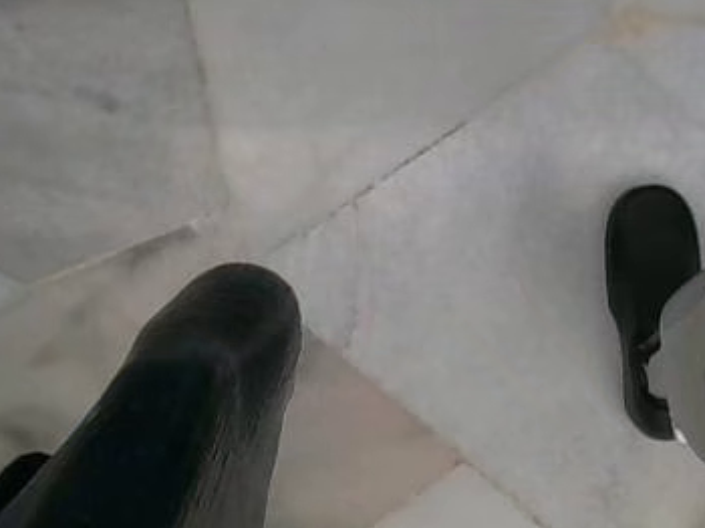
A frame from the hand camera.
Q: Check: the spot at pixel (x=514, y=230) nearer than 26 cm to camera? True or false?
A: False
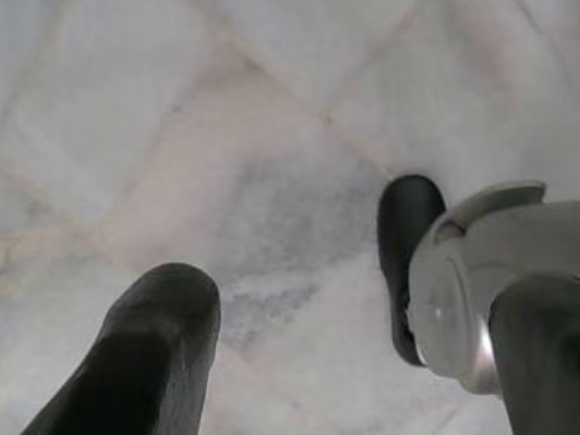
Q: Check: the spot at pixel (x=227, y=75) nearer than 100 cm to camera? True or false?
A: True
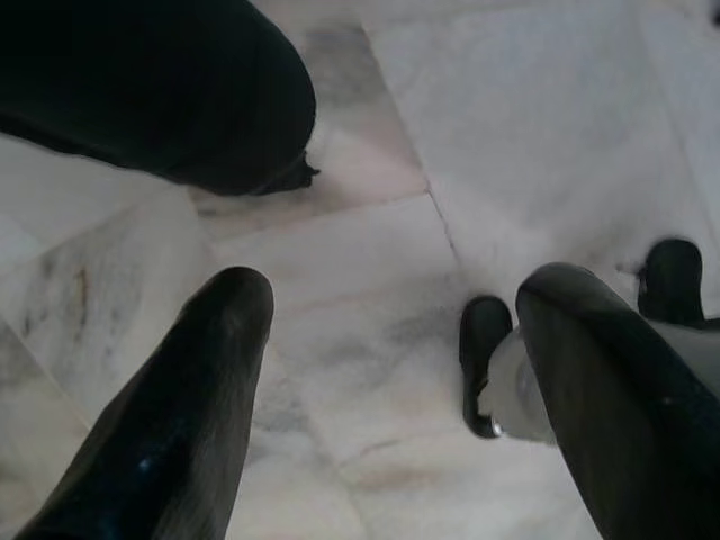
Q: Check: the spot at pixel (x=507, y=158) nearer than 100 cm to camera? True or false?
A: True
